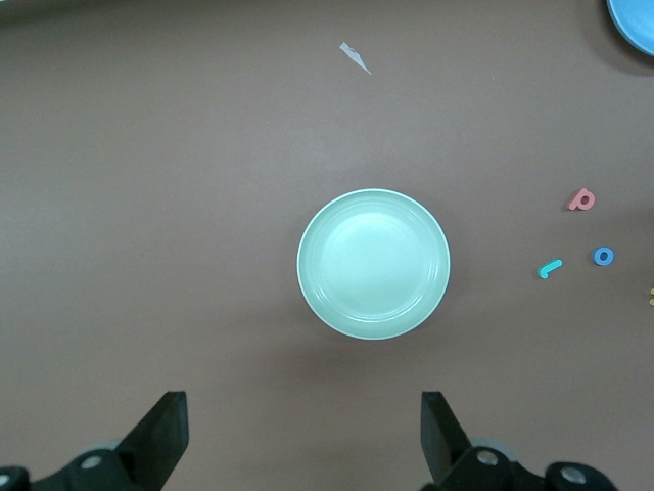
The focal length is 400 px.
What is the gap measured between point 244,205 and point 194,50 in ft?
0.701

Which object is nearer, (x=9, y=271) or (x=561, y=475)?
(x=561, y=475)

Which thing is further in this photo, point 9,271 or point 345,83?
point 9,271

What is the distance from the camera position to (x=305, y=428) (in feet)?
1.850

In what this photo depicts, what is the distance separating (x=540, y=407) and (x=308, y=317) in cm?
34.8

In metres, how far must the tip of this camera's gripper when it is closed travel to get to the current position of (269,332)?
0.399

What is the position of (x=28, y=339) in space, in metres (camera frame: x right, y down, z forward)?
(-0.436, 0.128, 0.566)

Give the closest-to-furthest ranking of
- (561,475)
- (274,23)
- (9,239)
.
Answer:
1. (561,475)
2. (274,23)
3. (9,239)

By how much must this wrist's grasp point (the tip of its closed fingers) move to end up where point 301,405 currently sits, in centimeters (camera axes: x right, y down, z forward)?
(-3.0, 15.9, 39.7)

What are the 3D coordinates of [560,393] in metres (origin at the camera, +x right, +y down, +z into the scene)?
(0.321, 0.200, 0.547)

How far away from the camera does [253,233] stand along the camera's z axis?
0.541m

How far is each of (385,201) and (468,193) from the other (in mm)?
113

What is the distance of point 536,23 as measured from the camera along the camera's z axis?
1.653 feet

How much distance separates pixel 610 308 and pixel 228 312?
1.719 feet

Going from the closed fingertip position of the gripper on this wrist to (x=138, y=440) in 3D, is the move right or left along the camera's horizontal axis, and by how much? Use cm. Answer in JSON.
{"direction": "left", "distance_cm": 4.6}

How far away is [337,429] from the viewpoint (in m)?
0.562

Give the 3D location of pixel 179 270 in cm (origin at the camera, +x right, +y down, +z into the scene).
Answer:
(-21.0, 2.9, 54.9)

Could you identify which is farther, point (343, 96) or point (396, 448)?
point (396, 448)

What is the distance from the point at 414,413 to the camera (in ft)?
1.826

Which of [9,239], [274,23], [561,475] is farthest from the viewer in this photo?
[9,239]

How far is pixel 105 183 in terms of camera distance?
0.541 m

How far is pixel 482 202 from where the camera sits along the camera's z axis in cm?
52.7

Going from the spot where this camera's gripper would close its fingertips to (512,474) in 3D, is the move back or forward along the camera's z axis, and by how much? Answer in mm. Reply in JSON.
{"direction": "back", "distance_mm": 66}

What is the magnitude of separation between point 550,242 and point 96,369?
0.660 m

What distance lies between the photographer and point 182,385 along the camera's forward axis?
1.852 ft

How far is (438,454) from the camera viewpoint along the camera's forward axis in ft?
0.406

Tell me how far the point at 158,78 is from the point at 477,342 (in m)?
0.561
